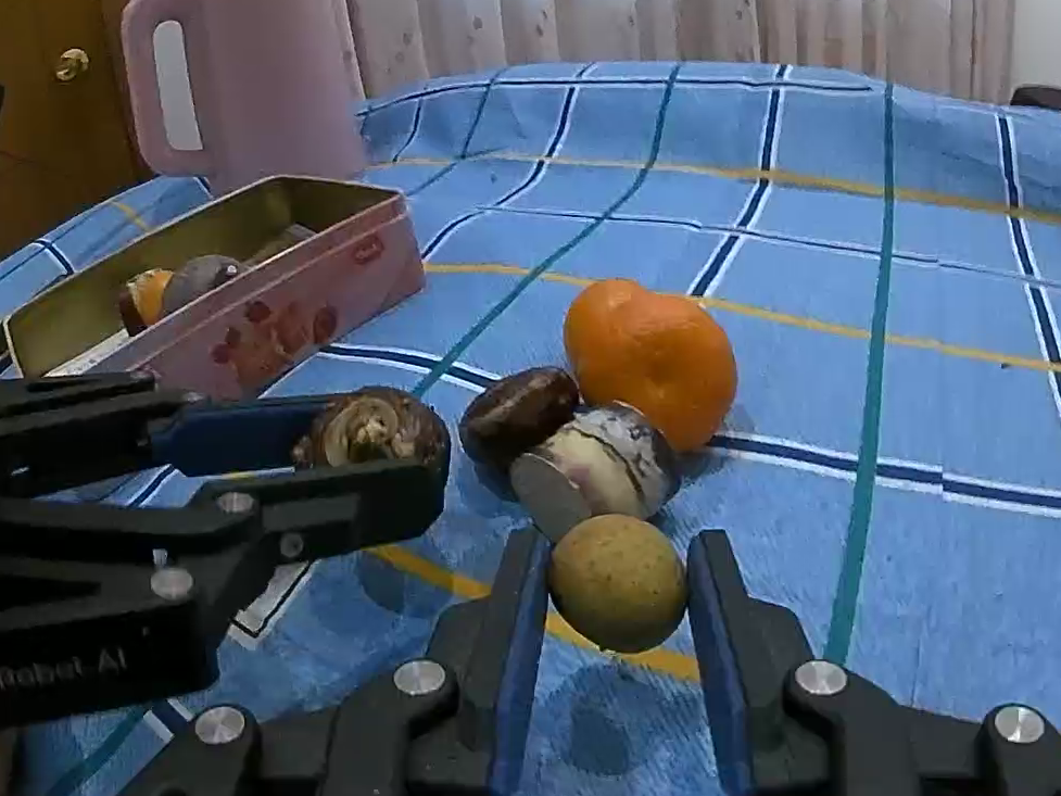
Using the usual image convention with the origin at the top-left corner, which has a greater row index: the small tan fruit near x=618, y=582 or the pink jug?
The small tan fruit.
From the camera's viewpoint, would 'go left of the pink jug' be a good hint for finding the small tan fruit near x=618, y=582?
No.
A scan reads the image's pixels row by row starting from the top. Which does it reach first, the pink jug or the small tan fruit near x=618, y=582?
The pink jug.
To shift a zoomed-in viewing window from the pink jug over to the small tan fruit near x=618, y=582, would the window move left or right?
Right.
